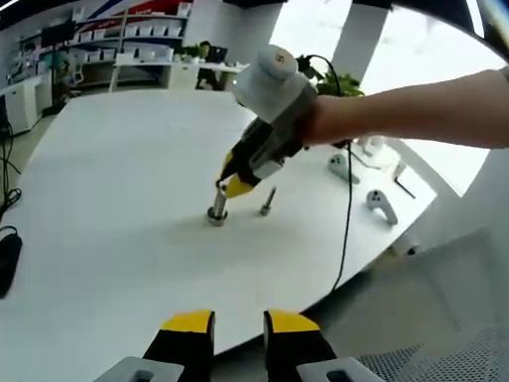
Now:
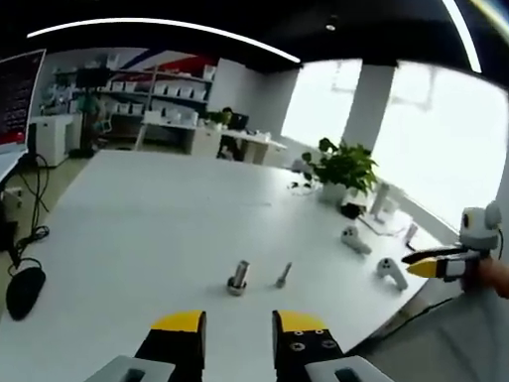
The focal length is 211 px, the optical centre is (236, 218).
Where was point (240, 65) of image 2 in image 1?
[218, 0]
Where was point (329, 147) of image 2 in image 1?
[314, 75]
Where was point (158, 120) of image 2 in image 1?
[131, 61]
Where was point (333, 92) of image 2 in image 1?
[319, 27]
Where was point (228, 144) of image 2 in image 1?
[207, 77]
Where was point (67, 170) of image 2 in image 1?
[40, 129]
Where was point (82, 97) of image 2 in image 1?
[50, 55]
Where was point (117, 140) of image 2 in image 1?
[90, 88]
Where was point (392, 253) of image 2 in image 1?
[381, 186]
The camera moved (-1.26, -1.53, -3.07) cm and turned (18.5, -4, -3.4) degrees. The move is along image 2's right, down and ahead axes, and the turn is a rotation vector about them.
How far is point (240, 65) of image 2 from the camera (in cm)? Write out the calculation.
In image 1: (218, 0)
Lens distortion: too large to triangulate
Estimated depth ≈ 447.1 cm
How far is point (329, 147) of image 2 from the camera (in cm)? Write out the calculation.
In image 1: (314, 75)
Lens distortion: too large to triangulate
Estimated depth ≈ 95.0 cm
